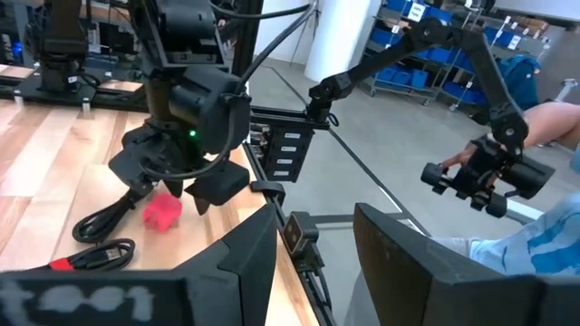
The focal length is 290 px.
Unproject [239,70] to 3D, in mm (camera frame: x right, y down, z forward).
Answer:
(-120, -220, 673)

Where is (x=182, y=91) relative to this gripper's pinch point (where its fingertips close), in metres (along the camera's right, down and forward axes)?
(-0.118, -0.092, 0.179)

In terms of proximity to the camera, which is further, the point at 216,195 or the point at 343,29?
the point at 343,29

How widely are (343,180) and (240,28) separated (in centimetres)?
183.0

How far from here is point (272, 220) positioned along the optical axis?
9.0cm

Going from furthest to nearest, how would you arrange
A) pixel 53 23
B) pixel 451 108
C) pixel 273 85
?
pixel 451 108 → pixel 273 85 → pixel 53 23

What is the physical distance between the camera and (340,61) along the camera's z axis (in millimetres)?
4128

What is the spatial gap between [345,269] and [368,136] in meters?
2.105

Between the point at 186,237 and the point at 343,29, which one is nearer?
the point at 186,237

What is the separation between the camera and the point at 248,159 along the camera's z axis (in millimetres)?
602

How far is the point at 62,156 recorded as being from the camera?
0.462 m

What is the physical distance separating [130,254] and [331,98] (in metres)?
0.597

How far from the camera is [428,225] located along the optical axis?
6.864 ft

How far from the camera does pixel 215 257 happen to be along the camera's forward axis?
2.58 inches

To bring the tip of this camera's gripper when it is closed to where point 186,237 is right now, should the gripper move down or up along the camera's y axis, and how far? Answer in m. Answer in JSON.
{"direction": "down", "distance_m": 0.076}

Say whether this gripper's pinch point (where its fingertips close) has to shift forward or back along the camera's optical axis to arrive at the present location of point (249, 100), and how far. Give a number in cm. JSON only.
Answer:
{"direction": "forward", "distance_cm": 18.3}

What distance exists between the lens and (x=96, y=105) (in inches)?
24.19

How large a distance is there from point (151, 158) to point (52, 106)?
1.328 ft

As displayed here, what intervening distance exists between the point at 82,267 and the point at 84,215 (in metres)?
0.104

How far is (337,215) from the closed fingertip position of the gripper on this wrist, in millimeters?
1859

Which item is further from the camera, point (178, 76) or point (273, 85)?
point (273, 85)

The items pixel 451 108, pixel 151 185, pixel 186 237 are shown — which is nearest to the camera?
pixel 151 185

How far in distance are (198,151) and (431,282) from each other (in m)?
0.352

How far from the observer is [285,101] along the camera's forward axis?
3359 mm

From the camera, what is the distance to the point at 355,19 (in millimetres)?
3880

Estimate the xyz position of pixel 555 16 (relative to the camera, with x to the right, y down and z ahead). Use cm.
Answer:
(359.2, -203.3, 395.9)

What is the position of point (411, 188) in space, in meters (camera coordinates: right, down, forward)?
(1.036, 0.196, 2.528)
